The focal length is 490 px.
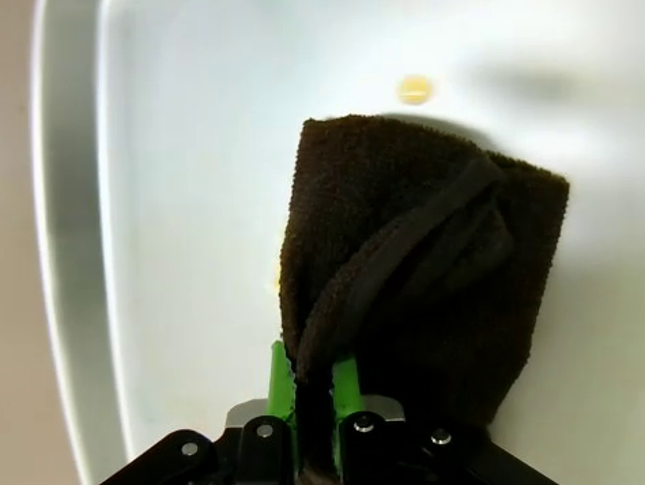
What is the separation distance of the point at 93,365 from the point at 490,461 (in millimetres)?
192

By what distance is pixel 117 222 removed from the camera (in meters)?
0.20

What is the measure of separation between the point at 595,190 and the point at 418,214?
2.50 inches

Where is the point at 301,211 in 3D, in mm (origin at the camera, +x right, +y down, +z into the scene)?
(-6, -8, 132)

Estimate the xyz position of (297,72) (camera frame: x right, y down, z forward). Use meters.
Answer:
(-0.008, -0.058, 0.163)

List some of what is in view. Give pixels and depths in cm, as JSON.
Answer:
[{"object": "dark brown cloth", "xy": [418, 258], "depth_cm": 12.3}, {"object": "shiny metal tray", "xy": [79, 161], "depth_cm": 19.3}]

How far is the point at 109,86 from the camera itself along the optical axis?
0.19 meters

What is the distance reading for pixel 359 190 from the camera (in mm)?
126

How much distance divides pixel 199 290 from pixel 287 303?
0.08m

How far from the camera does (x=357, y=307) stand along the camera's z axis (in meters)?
0.12

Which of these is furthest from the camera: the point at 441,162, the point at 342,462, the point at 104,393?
the point at 104,393

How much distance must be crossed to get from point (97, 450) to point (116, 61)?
0.618 ft

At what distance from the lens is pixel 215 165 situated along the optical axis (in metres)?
0.18

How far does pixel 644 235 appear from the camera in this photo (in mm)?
134

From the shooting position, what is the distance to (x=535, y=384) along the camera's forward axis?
157 mm

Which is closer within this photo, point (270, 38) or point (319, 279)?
point (319, 279)

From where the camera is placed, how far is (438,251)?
0.12 m

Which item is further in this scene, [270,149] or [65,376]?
[65,376]
